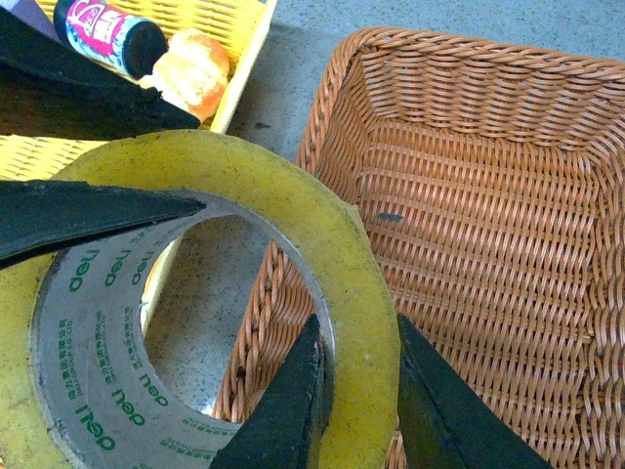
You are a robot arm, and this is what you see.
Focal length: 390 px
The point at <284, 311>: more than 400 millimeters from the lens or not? Nope.
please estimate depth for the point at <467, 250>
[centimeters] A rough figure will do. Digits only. 26
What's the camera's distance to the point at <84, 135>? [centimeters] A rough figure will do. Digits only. 10
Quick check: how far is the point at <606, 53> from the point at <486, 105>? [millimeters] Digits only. 147
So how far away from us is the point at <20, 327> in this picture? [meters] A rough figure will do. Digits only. 0.09
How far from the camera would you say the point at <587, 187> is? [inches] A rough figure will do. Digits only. 11
